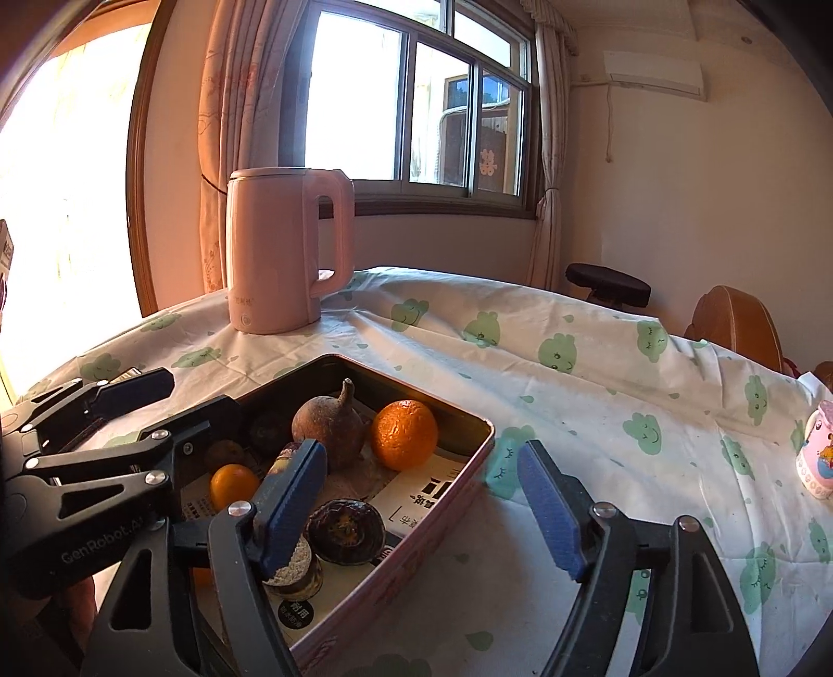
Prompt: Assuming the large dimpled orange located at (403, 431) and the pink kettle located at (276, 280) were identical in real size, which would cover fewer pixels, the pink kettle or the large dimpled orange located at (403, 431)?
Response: the pink kettle

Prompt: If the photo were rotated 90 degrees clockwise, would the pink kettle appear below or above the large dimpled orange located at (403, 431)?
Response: above

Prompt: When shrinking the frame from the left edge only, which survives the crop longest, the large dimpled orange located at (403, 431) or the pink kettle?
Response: the large dimpled orange

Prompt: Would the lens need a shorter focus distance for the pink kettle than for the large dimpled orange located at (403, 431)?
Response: no

